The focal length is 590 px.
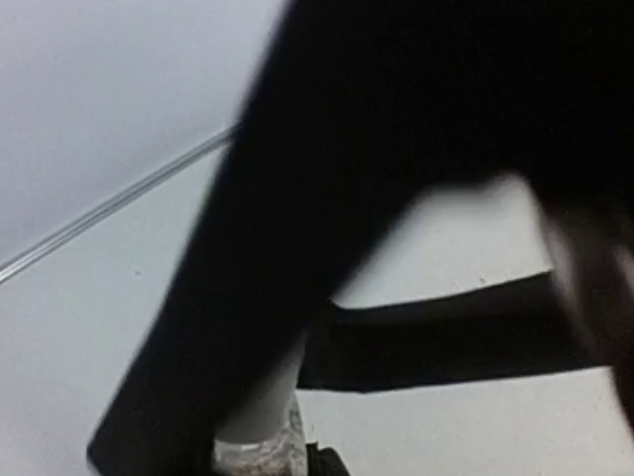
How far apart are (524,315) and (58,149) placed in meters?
0.57

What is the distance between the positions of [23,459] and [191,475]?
36.8 cm

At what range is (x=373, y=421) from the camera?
38.6 cm

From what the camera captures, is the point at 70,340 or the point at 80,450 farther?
the point at 70,340

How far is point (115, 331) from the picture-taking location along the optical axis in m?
0.46

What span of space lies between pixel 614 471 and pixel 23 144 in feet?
1.90

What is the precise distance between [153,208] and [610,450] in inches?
18.61

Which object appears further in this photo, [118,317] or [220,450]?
[118,317]

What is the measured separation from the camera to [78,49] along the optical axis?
53.7 centimetres

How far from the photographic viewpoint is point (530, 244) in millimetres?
503

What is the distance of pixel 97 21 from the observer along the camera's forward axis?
21.33 inches

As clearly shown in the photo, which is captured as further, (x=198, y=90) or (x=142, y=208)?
(x=198, y=90)

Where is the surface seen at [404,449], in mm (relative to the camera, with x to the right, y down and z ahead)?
(59, 137, 367)

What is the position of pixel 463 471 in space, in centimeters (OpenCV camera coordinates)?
(9.5, 14.8, 35.0)

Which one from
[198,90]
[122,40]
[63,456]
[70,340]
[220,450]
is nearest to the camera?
[220,450]

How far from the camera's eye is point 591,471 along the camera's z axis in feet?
1.10

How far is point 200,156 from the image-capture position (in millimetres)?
682

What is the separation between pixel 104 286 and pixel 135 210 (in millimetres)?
112

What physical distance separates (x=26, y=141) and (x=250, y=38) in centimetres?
31.5

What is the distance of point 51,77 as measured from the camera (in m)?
0.53

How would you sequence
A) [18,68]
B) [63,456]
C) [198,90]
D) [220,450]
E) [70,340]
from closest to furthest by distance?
[220,450] < [63,456] < [70,340] < [18,68] < [198,90]

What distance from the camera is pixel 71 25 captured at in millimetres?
522

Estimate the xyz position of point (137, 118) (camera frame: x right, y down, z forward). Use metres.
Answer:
(-0.200, -0.132, 0.628)
